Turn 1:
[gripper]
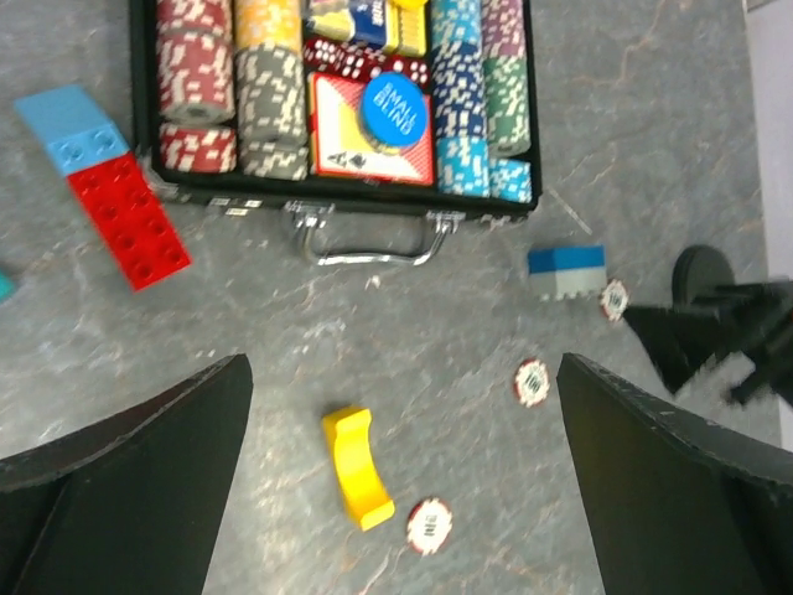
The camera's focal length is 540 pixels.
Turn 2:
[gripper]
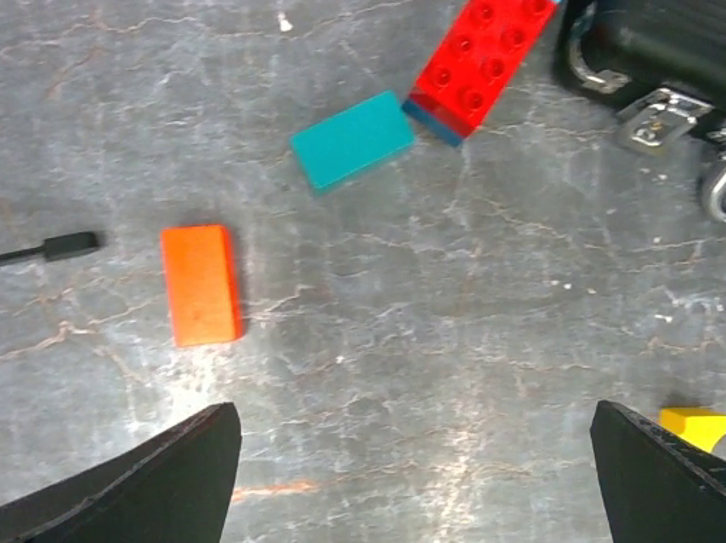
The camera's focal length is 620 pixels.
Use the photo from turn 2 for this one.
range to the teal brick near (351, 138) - 27 centimeters
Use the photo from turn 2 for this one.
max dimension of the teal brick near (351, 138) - 5 centimeters
